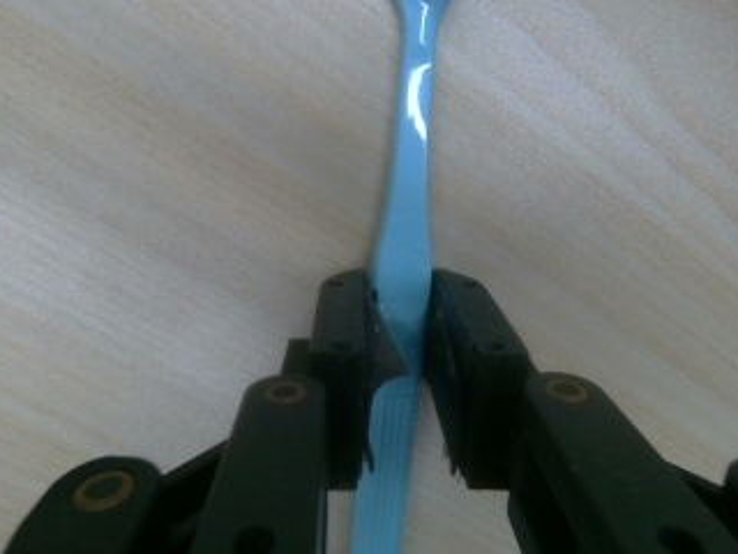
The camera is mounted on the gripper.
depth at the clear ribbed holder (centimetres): clear ribbed holder not visible
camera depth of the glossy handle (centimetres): 10.7
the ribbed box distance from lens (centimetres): not in frame
